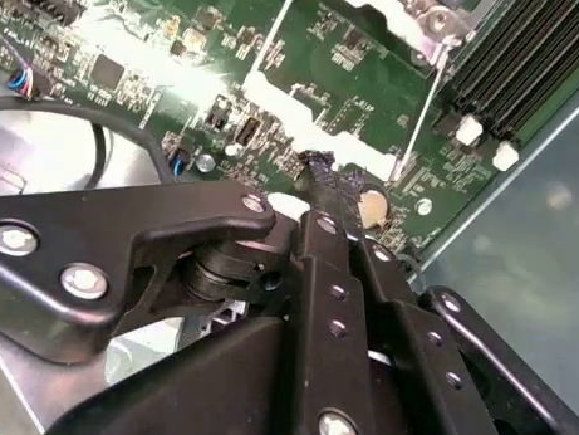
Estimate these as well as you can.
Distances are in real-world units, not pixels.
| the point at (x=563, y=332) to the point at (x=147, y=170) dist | 8.1 in |
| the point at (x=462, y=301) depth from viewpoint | 4.9 in |
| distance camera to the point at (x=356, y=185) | 6.6 in |
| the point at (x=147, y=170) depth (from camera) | 8.8 in |
